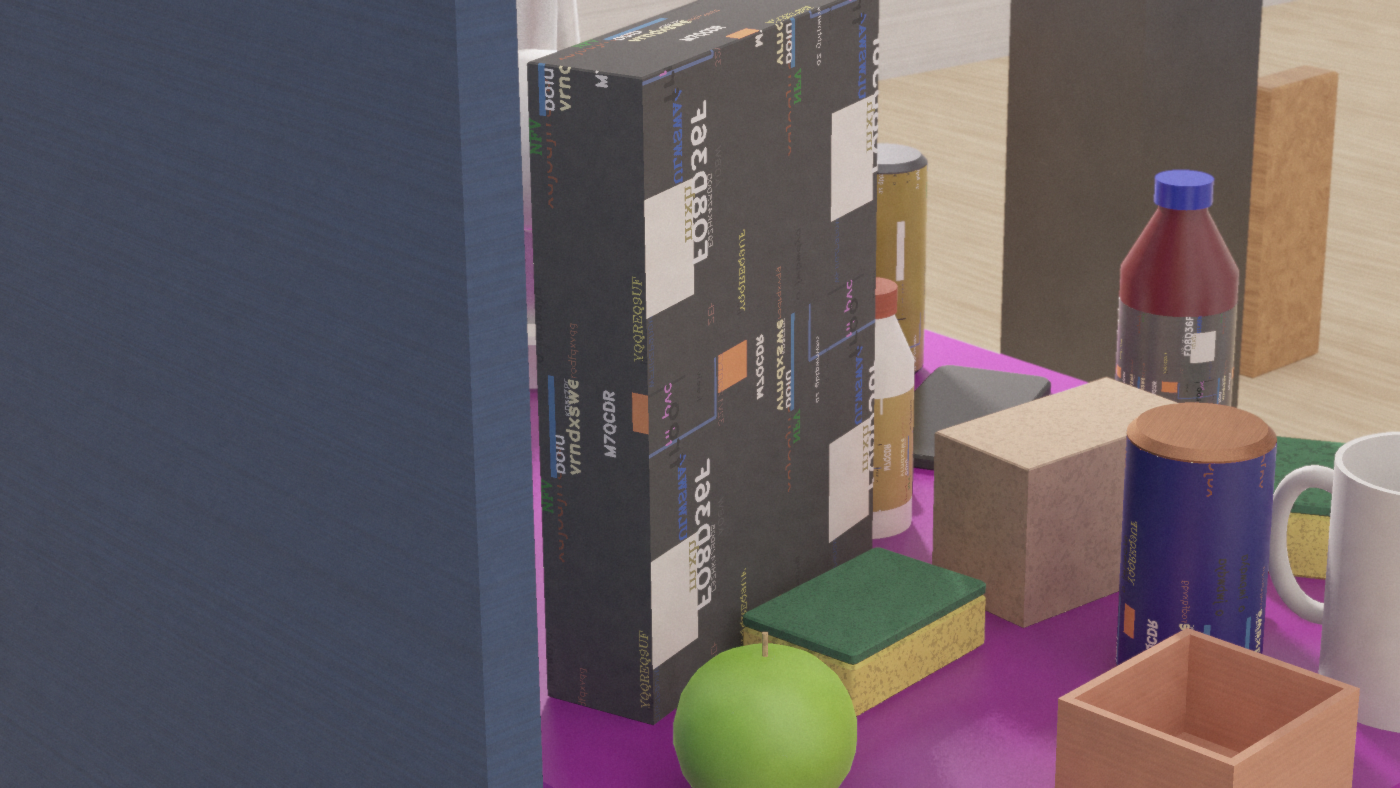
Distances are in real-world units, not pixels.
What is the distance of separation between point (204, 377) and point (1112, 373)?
200.3cm

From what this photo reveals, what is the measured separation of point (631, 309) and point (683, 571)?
5.20 inches

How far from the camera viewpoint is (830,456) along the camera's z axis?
1322 mm

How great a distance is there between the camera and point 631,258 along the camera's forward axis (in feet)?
3.761

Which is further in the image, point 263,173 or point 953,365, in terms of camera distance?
point 953,365

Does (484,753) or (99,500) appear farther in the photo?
(99,500)

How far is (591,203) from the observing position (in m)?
1.149

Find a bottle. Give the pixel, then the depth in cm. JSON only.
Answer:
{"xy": [1179, 299], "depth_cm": 143.0}

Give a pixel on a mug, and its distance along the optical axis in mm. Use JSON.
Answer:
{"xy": [1353, 571], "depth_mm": 1198}

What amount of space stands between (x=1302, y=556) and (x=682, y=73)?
0.429 meters

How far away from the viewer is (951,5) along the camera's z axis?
5.383 m

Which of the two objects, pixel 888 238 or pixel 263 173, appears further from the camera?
pixel 888 238

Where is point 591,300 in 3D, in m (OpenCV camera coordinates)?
(-0.046, -0.040, 1.164)

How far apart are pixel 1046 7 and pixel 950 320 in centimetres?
129.5

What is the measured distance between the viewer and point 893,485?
4.610 ft

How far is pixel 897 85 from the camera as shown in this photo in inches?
208.31

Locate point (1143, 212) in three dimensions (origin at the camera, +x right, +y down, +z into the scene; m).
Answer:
(0.437, -0.179, 2.705)

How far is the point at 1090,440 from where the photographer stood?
131.4cm

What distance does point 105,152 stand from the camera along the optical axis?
0.867 metres
